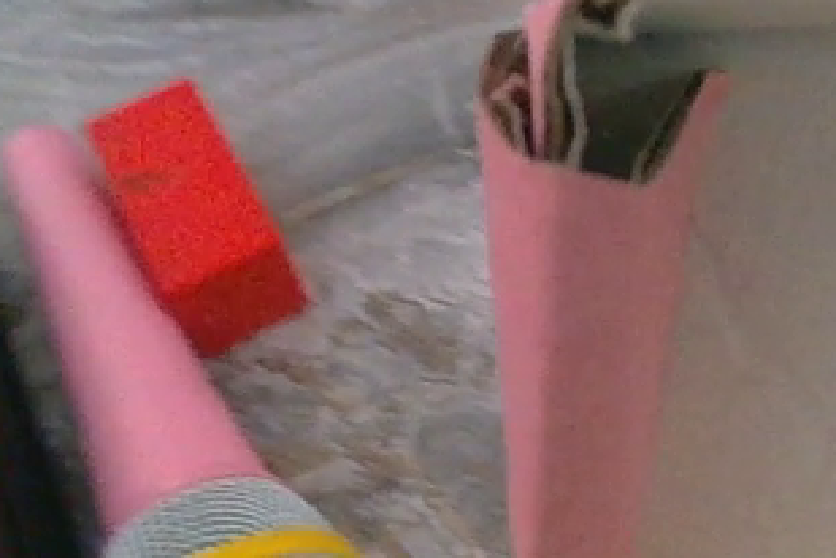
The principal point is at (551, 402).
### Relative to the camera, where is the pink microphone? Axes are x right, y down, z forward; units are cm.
[-6.5, 2.4, 19.0]

